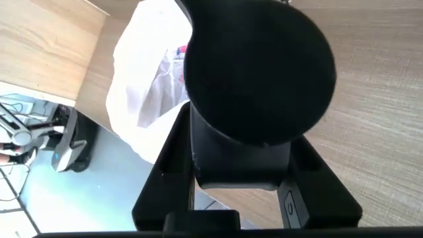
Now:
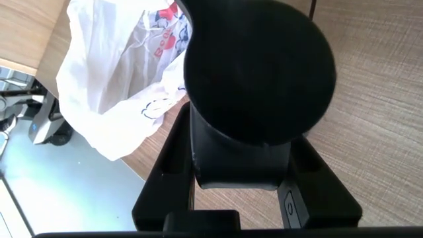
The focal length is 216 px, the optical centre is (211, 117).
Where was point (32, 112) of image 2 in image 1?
[53, 142]
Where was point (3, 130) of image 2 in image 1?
[24, 163]
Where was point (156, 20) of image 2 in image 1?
[178, 54]
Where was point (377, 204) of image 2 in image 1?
[347, 163]
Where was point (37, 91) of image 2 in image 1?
[57, 123]
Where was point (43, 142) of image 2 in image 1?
[65, 169]
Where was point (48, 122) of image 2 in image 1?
[69, 150]
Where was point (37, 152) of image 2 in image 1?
[58, 179]
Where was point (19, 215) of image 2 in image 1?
out of view
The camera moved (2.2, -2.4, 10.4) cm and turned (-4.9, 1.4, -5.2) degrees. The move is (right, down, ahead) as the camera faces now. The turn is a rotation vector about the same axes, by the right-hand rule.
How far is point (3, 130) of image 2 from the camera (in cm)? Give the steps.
In image 1: (24, 163)
Lens distortion: small
Corrected for the turn = (24, 163) rotated by (4.9, -1.4, 5.2) degrees = (14, 127)
Disparity in x = 14 - 3 = 11 px
Pixels from centre = 14 - 211 = -197 px
Depth = (focal length × move right - pixels from centre × move ahead) / disparity = (216 × 2.2 - (-197) × 10.4) / 11 = (475.2 - (-2048.8)) / 11 = 2524 / 11 = 229.5 cm
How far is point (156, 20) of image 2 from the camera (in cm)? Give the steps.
In image 1: (178, 54)
Lens distortion: small
Corrected for the turn = (178, 54) rotated by (4.9, -1.4, 5.2) degrees = (178, 30)
Disparity in x = 178 - 156 = 22 px
Pixels from centre = 178 - 211 = -33 px
Depth = (focal length × move right - pixels from centre × move ahead) / disparity = (216 × 2.2 - (-33) × 10.4) / 22 = (475.2 - (-343.2)) / 22 = 818.4 / 22 = 37.2 cm
